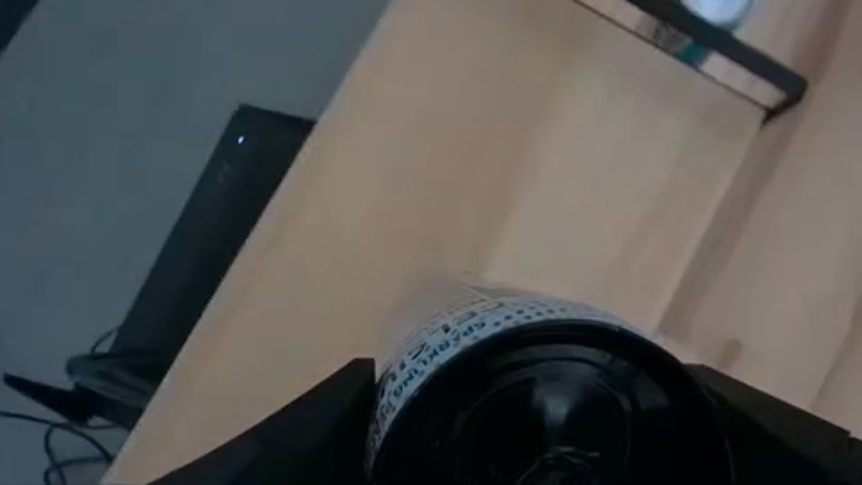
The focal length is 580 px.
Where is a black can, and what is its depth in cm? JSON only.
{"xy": [549, 455], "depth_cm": 8.2}
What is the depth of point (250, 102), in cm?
124.8
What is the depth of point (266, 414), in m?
0.269
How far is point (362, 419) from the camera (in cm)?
8.7
